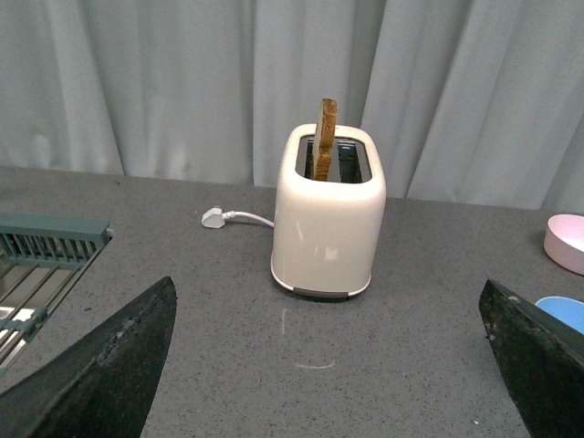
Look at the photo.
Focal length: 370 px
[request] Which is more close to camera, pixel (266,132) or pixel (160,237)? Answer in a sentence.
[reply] Of pixel (266,132) and pixel (160,237), the lower depth value goes to pixel (160,237).
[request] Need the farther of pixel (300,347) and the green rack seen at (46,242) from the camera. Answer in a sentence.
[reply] Of pixel (300,347) and the green rack seen at (46,242), the one sitting further away is the green rack seen at (46,242).
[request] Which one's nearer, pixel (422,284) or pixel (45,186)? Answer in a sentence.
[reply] Of pixel (422,284) and pixel (45,186), the lower depth value goes to pixel (422,284).
